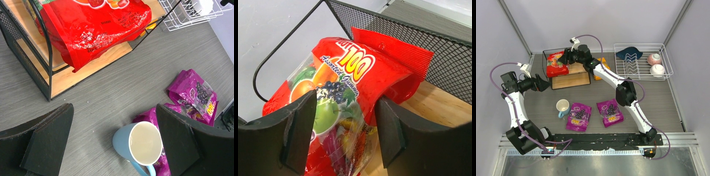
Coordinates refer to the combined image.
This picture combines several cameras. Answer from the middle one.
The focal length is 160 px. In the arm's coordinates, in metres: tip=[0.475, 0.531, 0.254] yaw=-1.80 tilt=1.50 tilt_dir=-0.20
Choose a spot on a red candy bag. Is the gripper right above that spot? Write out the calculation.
Red candy bag: pixel (346, 79)
Where the gripper would land: (344, 94)
Offset right in the picture: about 0.004 m
Offset up in the picture: about 0.014 m
Picture right, in the arm's axes = (cos(yaw), sin(yaw)) = (cos(-1.80), sin(-1.80)) = (-0.227, -0.974)
Picture up, in the arm's axes = (-sin(yaw), cos(yaw)) = (0.974, -0.227)
Move = offset right * picture right + offset up * picture up = 0.004 * (-0.227, -0.974) + 0.014 * (0.974, -0.227) = (0.013, -0.007) m
Target = tip + move = (0.475, 0.531) + (0.013, -0.007) = (0.488, 0.524) m
Distance to move = sqrt(0.013^2 + (-0.007)^2) = 0.015 m
Lined up (within 0.02 m)? 0.015 < 0.02, so yes
